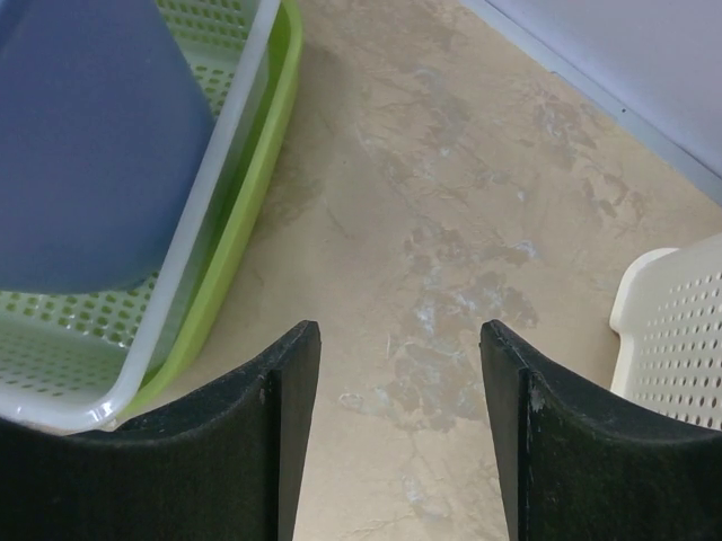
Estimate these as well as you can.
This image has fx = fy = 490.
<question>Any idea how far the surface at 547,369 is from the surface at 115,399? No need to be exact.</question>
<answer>About 0.28 m.</answer>
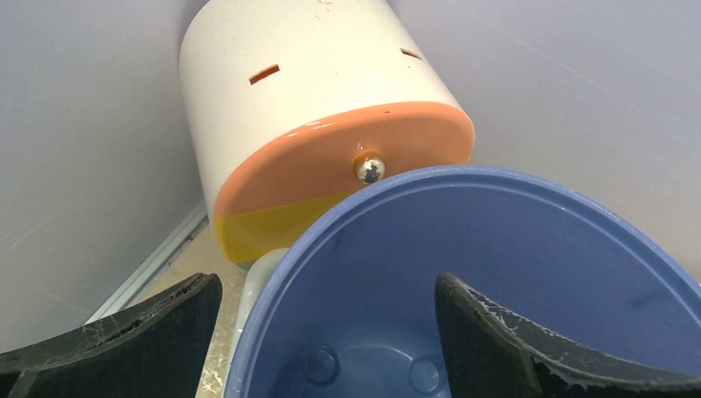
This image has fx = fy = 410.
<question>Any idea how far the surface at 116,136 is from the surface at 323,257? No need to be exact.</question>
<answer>About 0.25 m.</answer>
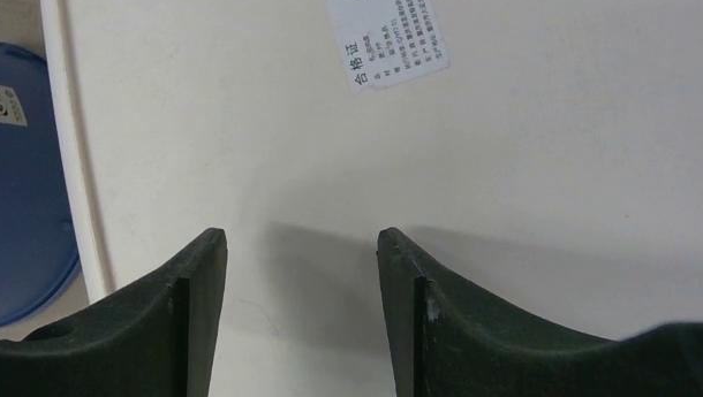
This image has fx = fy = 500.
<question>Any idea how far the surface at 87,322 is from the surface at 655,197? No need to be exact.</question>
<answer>About 0.15 m.</answer>
